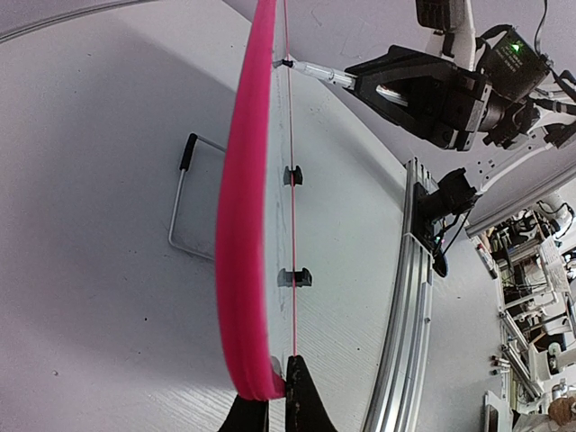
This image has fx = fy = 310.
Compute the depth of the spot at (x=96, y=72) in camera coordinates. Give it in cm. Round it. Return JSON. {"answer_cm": 33}
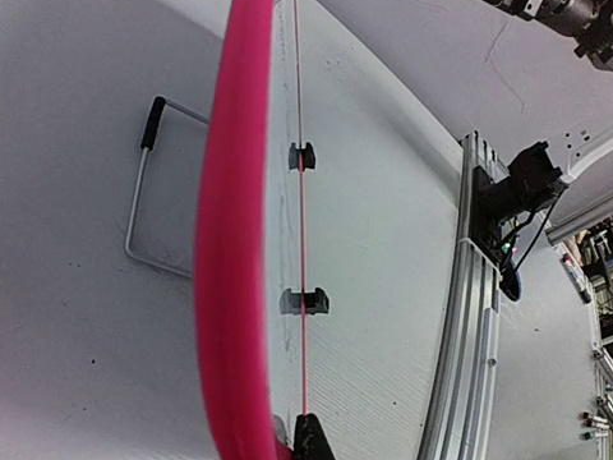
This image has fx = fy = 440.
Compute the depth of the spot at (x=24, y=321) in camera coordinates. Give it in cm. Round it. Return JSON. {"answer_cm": 22}
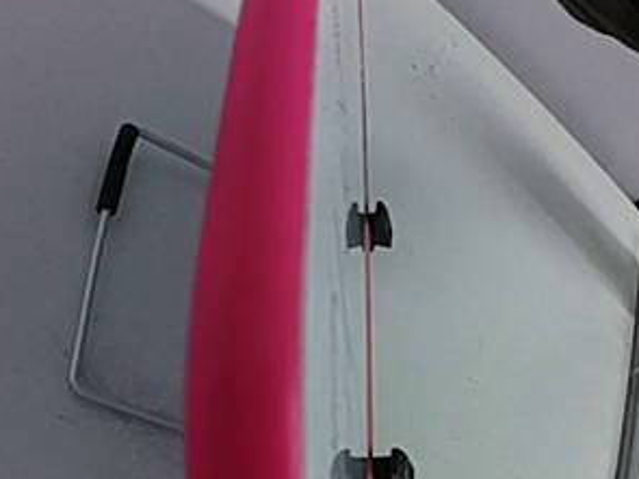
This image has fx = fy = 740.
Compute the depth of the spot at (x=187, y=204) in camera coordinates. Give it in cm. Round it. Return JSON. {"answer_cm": 39}
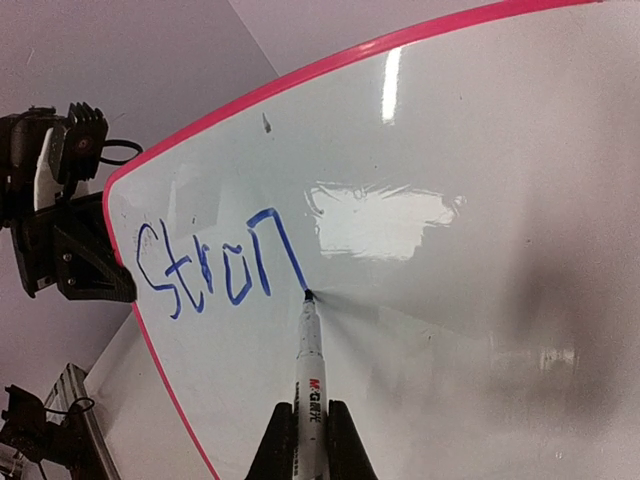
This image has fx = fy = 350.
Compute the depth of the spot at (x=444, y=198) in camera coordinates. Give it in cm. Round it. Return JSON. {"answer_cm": 11}
